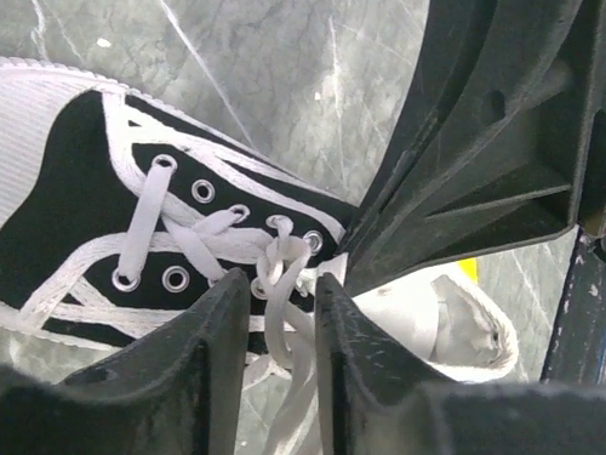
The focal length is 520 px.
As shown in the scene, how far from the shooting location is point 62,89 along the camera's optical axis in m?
0.17

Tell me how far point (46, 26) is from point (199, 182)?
92 millimetres

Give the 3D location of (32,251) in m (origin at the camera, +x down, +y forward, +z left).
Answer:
(0.007, 0.158, 0.082)

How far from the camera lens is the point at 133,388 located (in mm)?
69

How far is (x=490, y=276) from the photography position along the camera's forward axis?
1.129ft

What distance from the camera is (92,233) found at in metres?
0.17

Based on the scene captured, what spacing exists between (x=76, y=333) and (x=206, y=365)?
0.310 ft

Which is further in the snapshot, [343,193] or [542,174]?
[343,193]

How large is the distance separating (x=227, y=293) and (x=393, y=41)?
0.768 ft

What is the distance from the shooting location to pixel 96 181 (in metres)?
0.17

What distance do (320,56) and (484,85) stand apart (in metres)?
0.15

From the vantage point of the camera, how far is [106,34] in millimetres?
214

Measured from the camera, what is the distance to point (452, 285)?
0.22 m

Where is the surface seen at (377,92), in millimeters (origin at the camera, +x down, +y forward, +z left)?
(-77, 298, -43)

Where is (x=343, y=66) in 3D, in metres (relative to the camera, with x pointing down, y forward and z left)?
(-0.088, 0.284, -0.022)

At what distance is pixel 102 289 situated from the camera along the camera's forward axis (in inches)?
6.42

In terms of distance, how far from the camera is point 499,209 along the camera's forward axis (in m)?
0.17

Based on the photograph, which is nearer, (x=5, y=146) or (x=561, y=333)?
(x=5, y=146)

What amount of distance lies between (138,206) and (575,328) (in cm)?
35.6

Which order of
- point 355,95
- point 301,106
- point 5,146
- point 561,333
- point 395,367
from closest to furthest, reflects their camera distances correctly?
point 395,367, point 5,146, point 301,106, point 355,95, point 561,333

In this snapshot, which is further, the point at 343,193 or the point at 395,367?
the point at 343,193

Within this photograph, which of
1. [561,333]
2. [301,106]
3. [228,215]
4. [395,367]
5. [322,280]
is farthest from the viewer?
[561,333]

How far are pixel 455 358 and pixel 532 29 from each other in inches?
5.73
